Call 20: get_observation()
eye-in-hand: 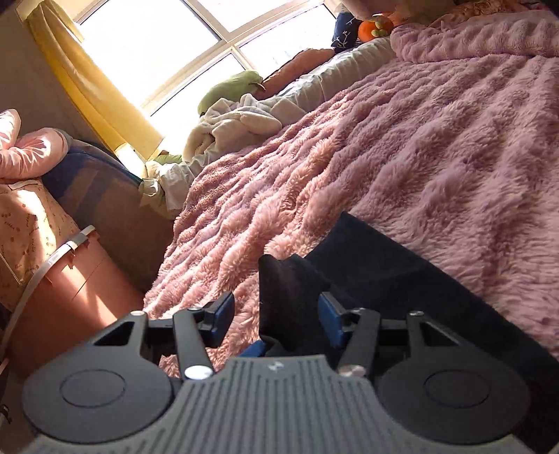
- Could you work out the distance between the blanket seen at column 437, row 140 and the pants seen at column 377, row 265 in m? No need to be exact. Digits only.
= 0.17
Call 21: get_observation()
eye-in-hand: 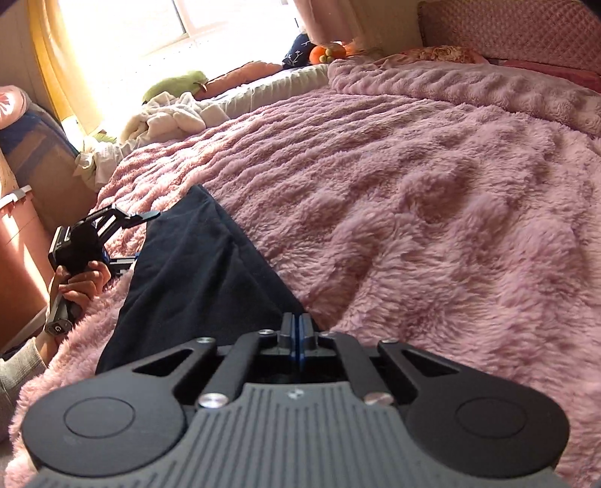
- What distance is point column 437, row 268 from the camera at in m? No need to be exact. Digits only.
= 0.16
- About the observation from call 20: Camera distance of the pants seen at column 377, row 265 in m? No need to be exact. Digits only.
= 0.18
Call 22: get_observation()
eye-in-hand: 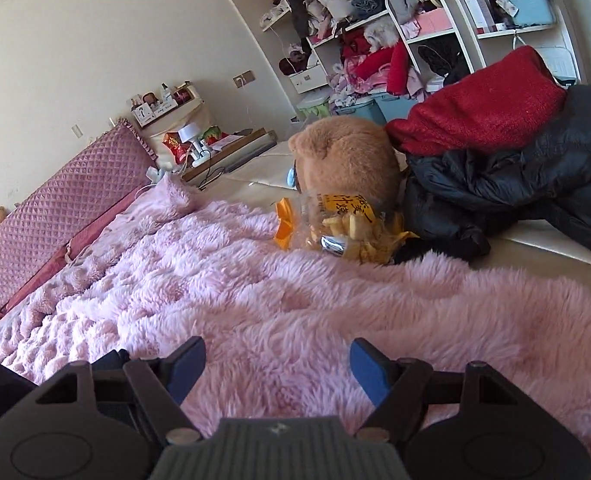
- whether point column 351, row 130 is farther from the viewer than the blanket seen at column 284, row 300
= Yes.
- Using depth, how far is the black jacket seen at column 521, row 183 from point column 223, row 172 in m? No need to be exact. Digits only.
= 1.27
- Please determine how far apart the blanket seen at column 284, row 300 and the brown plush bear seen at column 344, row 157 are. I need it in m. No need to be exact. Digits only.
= 0.22
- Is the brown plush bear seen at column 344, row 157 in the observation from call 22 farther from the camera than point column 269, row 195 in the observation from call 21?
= Yes.
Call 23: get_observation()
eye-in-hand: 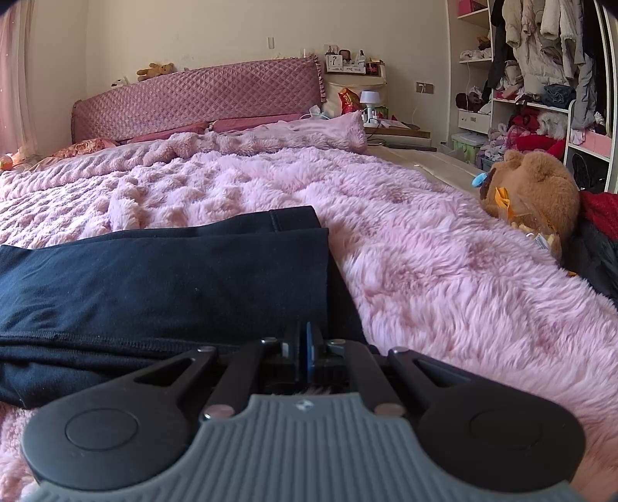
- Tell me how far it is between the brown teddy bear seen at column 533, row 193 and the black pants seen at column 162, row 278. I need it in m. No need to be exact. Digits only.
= 0.46
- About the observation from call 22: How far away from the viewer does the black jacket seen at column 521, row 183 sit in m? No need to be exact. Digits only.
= 0.25
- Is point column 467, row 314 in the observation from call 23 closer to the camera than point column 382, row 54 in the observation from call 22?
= Yes.
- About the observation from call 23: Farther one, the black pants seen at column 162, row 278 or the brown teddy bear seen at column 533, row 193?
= brown teddy bear
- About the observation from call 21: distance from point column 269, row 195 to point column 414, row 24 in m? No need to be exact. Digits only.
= 2.04
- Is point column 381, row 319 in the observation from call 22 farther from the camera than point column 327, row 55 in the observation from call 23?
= No.
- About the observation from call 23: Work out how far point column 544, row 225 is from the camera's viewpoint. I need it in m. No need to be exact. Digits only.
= 0.26
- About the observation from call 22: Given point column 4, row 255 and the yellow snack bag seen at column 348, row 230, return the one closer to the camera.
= yellow snack bag seen at column 348, row 230
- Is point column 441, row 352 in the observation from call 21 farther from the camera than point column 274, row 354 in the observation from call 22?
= No.
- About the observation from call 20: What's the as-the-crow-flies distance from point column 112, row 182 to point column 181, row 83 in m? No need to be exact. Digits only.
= 1.06
